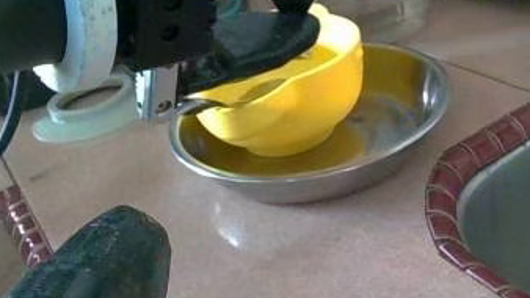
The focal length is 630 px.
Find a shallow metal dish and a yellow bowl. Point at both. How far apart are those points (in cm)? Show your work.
Shallow metal dish: at (403, 101), depth ≈ 37.9 cm
Yellow bowl: at (281, 112), depth ≈ 32.5 cm
Offset across the image ≈ 7.2 cm
Depth offset = 37.9 − 32.5 = 5.4 cm
Distance = √(offset across the image² + depth offset²) = √(7.2² + 5.4²) = 9.0 cm
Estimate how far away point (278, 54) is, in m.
0.281
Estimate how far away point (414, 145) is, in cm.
30.8
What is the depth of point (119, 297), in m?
0.077
